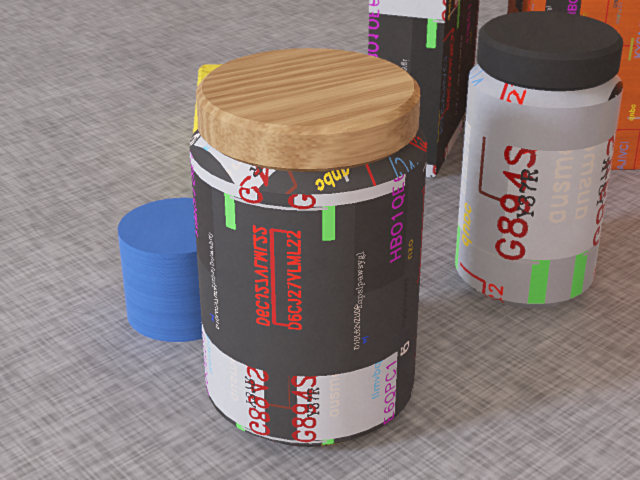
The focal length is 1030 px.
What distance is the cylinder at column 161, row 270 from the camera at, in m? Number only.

0.403

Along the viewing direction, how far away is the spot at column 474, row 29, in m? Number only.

0.591

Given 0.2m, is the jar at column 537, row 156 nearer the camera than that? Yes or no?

no

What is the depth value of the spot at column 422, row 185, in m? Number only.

0.336

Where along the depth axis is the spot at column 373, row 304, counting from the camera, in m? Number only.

0.335

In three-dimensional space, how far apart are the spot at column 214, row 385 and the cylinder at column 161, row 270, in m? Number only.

0.059

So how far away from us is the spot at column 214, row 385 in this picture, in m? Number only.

0.367

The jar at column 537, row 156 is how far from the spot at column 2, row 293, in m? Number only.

0.235

